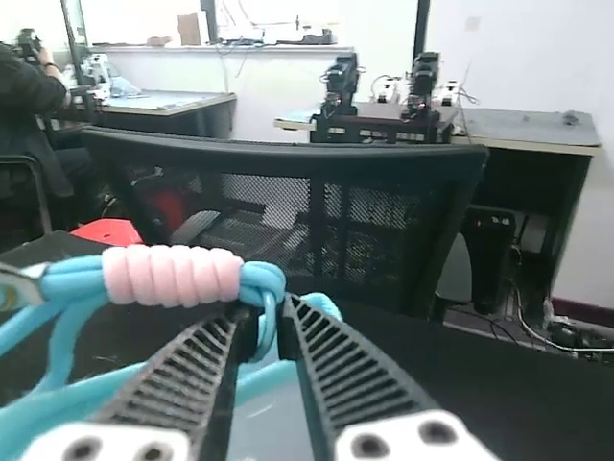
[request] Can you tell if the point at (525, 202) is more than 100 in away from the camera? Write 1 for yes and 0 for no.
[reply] 0
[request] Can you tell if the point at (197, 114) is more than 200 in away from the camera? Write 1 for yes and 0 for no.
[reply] 0
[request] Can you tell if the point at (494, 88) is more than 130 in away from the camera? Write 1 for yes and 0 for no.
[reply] 0
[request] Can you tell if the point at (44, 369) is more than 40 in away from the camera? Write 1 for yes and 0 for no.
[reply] 0
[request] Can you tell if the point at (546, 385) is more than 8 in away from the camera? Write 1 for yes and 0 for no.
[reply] 1
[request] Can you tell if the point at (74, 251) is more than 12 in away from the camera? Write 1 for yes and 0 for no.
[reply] 1
